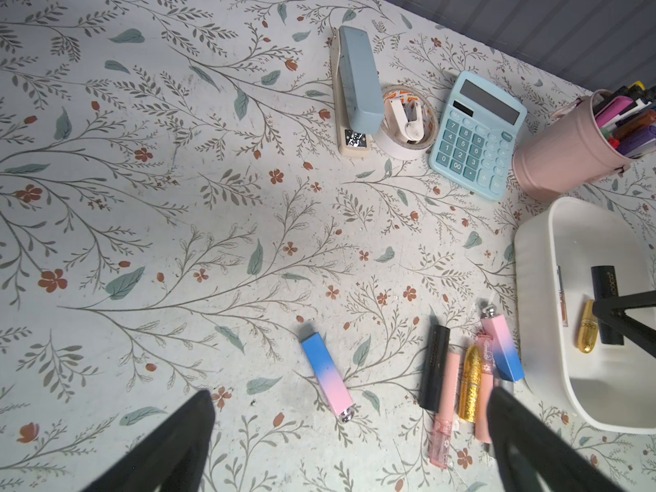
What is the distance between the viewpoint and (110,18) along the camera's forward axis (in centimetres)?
31.4

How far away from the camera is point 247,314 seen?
0.270m

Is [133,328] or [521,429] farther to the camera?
[133,328]

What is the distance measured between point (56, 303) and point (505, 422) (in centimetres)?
31.7

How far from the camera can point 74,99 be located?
285 mm

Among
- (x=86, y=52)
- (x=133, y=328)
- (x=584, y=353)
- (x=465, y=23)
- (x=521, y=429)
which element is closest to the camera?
(x=521, y=429)

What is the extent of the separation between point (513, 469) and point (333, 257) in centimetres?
23.6

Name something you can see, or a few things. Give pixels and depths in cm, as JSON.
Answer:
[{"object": "flowery table", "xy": [125, 212], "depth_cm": 26.9}, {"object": "light blue calculator", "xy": [476, 133], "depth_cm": 37.4}, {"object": "pink pen cup", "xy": [564, 158], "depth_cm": 33.6}]

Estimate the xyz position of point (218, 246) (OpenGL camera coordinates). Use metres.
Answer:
(-0.106, 0.000, -0.279)

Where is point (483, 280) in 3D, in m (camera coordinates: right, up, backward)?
(0.201, -0.041, -0.341)

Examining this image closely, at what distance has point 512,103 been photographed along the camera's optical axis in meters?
0.381

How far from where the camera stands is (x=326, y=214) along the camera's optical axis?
314mm

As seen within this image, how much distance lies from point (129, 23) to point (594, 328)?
0.657m

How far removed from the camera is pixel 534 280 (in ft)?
1.032

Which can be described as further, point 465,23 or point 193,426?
point 465,23

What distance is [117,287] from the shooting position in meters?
0.253

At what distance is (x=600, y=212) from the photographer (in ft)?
1.106
